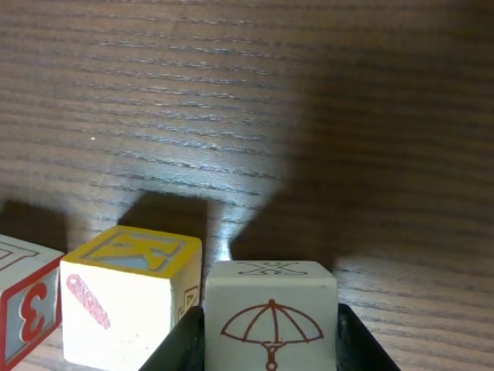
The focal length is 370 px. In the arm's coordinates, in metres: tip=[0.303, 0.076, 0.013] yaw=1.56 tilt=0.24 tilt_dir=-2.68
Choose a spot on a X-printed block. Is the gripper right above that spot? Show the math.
X-printed block: pixel (272, 301)
Spot straight below the gripper: (263, 339)
Gap right in the image: about 0.002 m
Gap up in the image: about 0.013 m
Image right, in the arm's axes = (cos(yaw), sin(yaw)) = (cos(1.56), sin(1.56)) = (0.011, 1.000)
Image up, in the arm's axes = (-sin(yaw), cos(yaw)) = (-1.000, 0.011)
Move = gap right * image right + gap up * image up = 0.002 * (0.011, 1.000) + 0.013 * (-1.000, 0.011) = (-0.013, 0.002) m
Target = tip + move = (0.303, 0.076) + (-0.013, 0.002) = (0.290, 0.078) m
Distance to move = sqrt((-0.013)^2 + 0.002^2) = 0.013 m
Lined up (within 0.02 m)? 0.013 < 0.02, so yes
